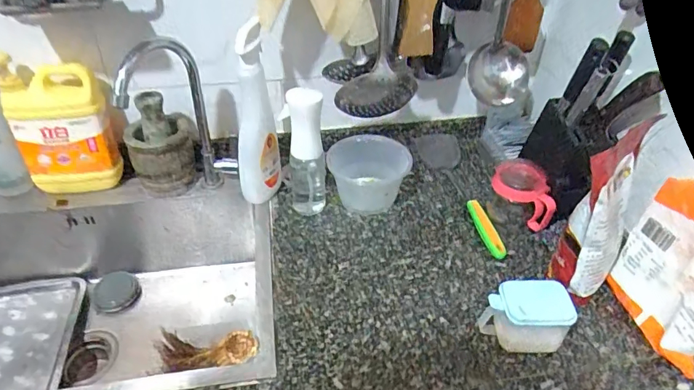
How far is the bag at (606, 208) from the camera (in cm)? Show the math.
Endpoints: (654, 116), (578, 304)
True size: about 26.8 cm
Size in pixels = sqrt((654 - 578)^2 + (304 - 116)^2) = 203 px
Focal length: about 470 px
Depth = focal length * true size / size in pixels = 470 * 26.8 / 203 = 62.0 cm
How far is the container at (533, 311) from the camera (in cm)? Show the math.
Endpoints: (478, 317), (578, 317)
True size: about 12.7 cm
Size in pixels = 578 - 478 = 100 px
Depth = focal length * true size / size in pixels = 470 * 12.7 / 100 = 59.7 cm
